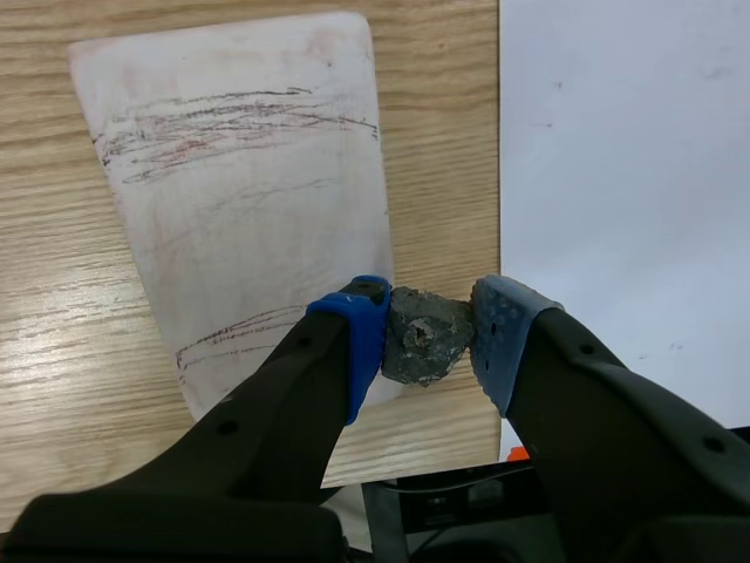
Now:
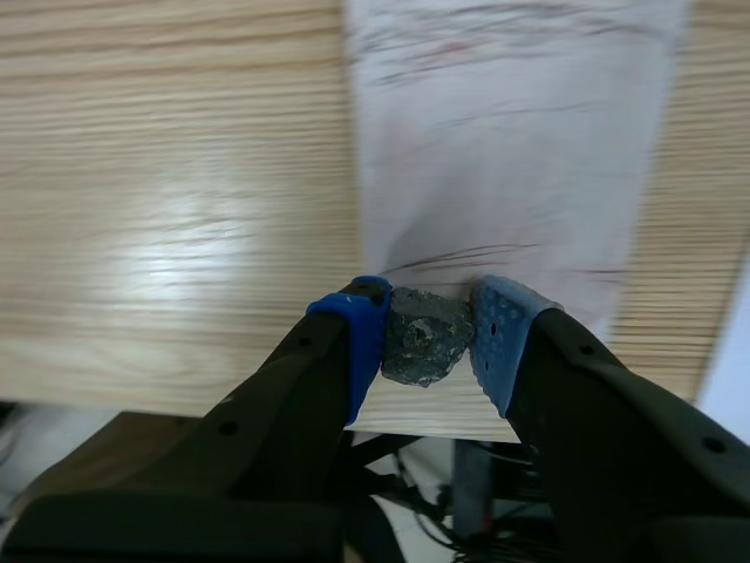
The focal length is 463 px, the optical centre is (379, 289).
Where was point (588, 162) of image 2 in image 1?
[338, 228]
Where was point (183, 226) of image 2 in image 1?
out of view
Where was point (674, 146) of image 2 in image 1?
[416, 203]
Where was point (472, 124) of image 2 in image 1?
[228, 207]
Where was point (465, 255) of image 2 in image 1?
[255, 320]
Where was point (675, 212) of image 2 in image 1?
[434, 257]
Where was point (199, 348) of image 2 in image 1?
[21, 452]
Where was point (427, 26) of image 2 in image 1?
[164, 129]
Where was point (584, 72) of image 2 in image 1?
[310, 155]
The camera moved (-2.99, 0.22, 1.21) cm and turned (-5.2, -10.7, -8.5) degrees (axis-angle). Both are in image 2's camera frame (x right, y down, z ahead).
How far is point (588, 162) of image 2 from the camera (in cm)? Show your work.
Same point in image 1: (338, 228)
Lens distortion: small
With the camera's turn undone = (338, 228) rotated by (5.2, 10.7, 8.5) degrees = (437, 185)
Parallax in x = 437 − 588 = -151 px
Pixels from centre = 437 − 379 = 58 px
Depth = (focal length × move right − pixels from centre × move ahead) ÷ parallax = (463 × (-2.99) − 58 × 1.21) ÷ (-151) = (-1384.37 − 70.18) ÷ (-151) = -1454.55 ÷ (-151) = 9.6 cm
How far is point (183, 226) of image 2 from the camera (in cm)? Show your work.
Same point in image 1: out of view, so can't triangulate
Estimated depth ≈ 13.4 cm
